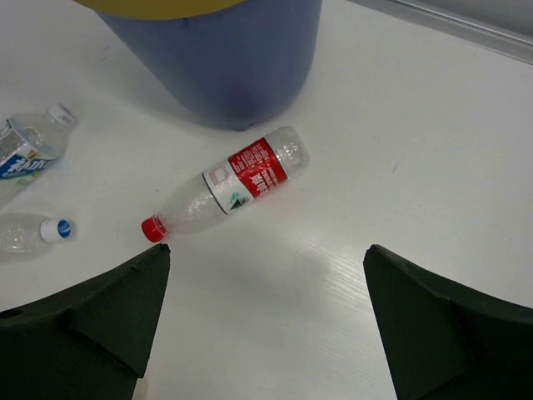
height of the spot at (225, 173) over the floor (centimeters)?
6.0
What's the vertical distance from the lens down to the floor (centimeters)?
43.5
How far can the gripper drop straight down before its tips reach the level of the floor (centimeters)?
28.5
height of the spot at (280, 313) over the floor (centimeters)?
0.0
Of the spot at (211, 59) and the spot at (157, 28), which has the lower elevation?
spot at (211, 59)
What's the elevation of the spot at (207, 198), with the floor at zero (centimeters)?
5.5
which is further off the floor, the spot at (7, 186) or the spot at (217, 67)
spot at (217, 67)
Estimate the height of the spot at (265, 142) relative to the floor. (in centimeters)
5.6
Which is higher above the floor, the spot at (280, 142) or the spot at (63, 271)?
spot at (280, 142)
